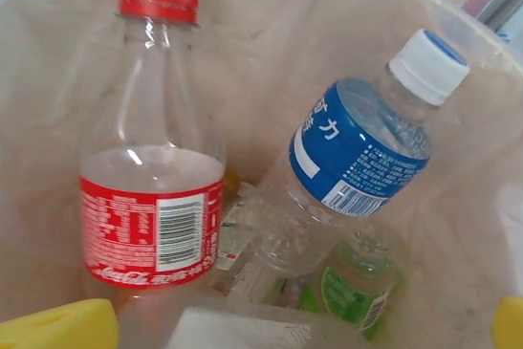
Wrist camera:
Operator: You're looking through the wrist camera. How would you move to aim straight at the red-capped bottle at (153, 175), in centimeters?
Robot: Left 6 cm; up 1 cm.
Operator: For the green-labelled bottle at (351, 292), what's the left/right correction for the gripper, in centimeters?
Robot: Right 3 cm.
Operator: Left or right of the gripper: the bin at (522, 204)?
Robot: Right.
Operator: If we only count the gripper's forward direction, how far is the green-labelled bottle at (351, 292) from the fingertips, in centimeters?
Robot: 12 cm.
